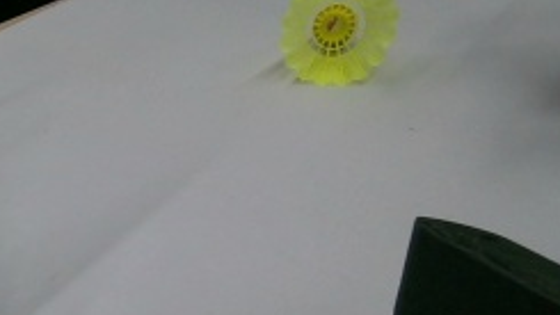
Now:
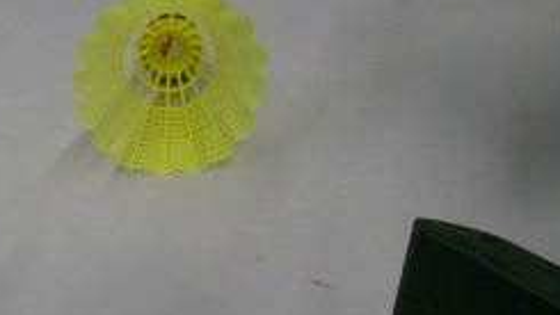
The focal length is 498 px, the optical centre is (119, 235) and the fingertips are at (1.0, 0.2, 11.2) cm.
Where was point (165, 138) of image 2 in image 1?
[325, 69]
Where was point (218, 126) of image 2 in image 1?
[360, 63]
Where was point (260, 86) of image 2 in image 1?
[392, 34]
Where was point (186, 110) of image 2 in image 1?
[340, 59]
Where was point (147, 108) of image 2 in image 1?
[315, 55]
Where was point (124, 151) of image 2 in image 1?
[300, 70]
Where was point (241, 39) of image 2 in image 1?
[384, 7]
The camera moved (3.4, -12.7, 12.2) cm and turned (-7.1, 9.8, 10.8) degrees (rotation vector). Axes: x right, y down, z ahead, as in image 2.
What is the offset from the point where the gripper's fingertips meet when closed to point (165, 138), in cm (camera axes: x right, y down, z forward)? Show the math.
Match in image 1: (325, 69)
Lens distortion: small
With the camera's turn undone = (325, 69) rotated by (7.1, -9.8, -10.8) degrees = (200, -21)
Shift in y = -21 - 138 = -159 px
Pixels from centre = -21 - 235 = -256 px
Depth = (focal length * move down - pixels from centre * move ahead) / shift = (498 * (-12.7) - (-256) * 12.2) / (-159) = (-6324.6 - (-3123.2)) / (-159) = -3201.4 / (-159) = 20.1 cm
Right of the camera = (x - centre x) * depth / focal length = (165 - 119) * 20.1 / 498 = 1.9 cm
Down from the camera = (y - centre y) * depth / focal length = (138 - 235) * 20.1 / 498 = -3.9 cm
Offset = (right, down, depth) - fingertips = (1.9, -3.9, 20.1) - (1.0, 0.2, 11.2) = (0.9, -4.1, 8.9) cm
Between the fingers? no
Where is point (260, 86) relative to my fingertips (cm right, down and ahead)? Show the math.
Match in image 1: (392, 34)
Lens distortion: small
With the camera's turn undone = (392, 34) rotated by (7.1, -9.8, -10.8) degrees = (257, -65)
Shift in y = -65 - 86 = -151 px
Pixels from centre = -65 - 235 = -300 px
Depth = (focal length * move down - pixels from centre * move ahead) / shift = (498 * (-12.7) - (-300) * 12.2) / (-151) = (-6324.6 - (-3660)) / (-151) = -2664.6 / (-151) = 17.6 cm
Right of the camera = (x - centre x) * depth / focal length = (260 - 119) * 17.6 / 498 = 5.0 cm
Down from the camera = (y - centre y) * depth / focal length = (86 - 235) * 17.6 / 498 = -5.3 cm
Offset = (right, down, depth) - fingertips = (5.0, -5.3, 17.6) - (1.0, 0.2, 11.2) = (4.0, -5.5, 6.4) cm
Between the fingers? no
